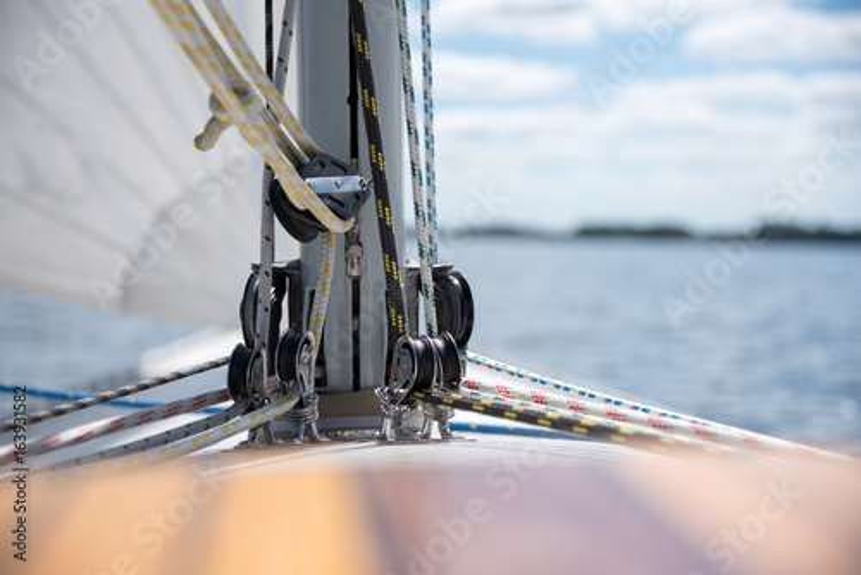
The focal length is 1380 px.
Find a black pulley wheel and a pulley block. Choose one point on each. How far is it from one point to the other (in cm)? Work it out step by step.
Black pulley wheel: at (243, 372), depth ≈ 114.8 cm
Pulley block: at (328, 190), depth ≈ 110.9 cm
Offset in the image plane ≈ 16.6 cm
Depth offset = 114.8 - 110.9 = 3.9 cm
Distance = √(offset in the image plane² + depth offset²) = √(16.6² + 3.9²) = 17.1 cm
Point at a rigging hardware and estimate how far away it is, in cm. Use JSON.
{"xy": [417, 377], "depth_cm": 114.0}
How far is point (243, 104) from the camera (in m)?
0.995
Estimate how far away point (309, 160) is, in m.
1.108
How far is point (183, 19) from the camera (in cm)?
95.1
